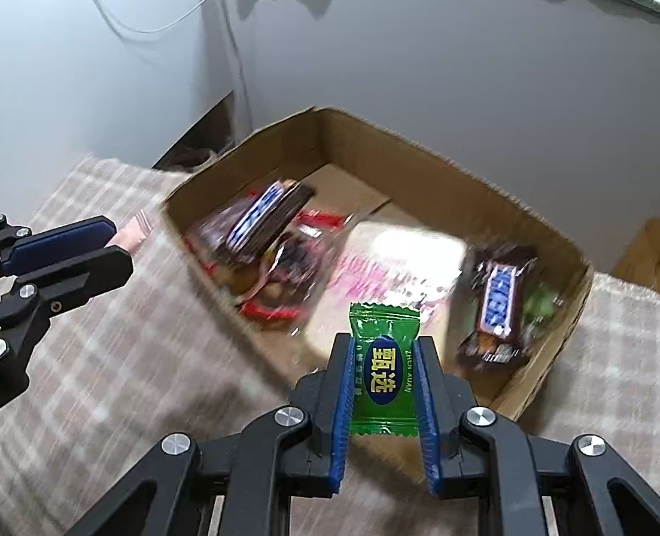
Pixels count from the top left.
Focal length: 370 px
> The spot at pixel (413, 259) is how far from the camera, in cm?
22.2
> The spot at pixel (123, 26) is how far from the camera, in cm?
42.5
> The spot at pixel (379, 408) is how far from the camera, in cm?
11.5
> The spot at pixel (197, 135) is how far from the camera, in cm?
83.4
